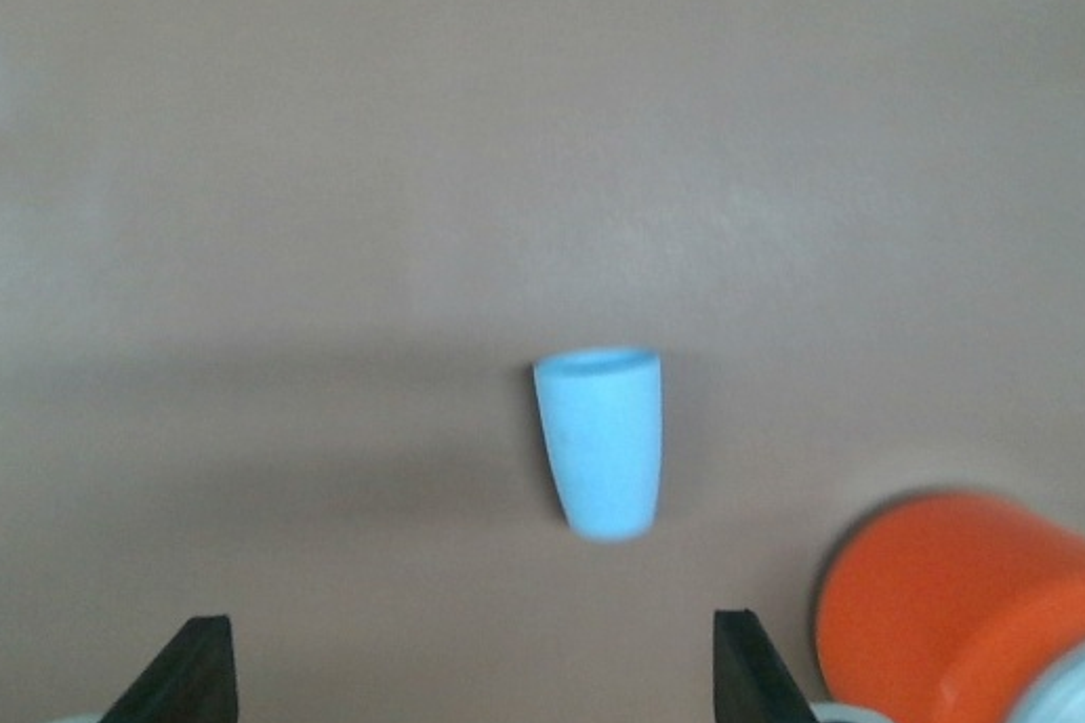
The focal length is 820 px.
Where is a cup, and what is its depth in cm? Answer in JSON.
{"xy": [600, 442], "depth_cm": 47.7}
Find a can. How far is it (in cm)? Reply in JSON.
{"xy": [966, 621], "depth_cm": 39.3}
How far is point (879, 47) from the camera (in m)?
0.53
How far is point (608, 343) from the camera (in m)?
0.54
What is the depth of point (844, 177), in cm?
53.0
